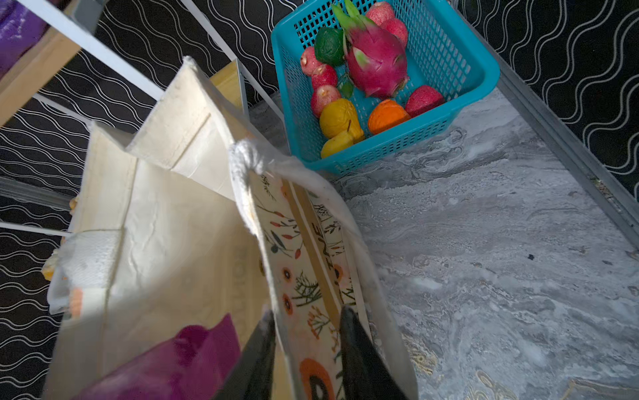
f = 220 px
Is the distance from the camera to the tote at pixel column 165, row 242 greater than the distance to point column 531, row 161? no
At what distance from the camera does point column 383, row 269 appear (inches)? I'd estimate 12.7 in.
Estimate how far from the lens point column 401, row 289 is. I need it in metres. Somewhere near 0.306 m.
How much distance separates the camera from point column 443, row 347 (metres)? 0.268 m.
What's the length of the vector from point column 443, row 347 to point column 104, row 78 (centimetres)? My estimate is 77.0 cm.
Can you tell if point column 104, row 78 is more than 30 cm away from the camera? yes
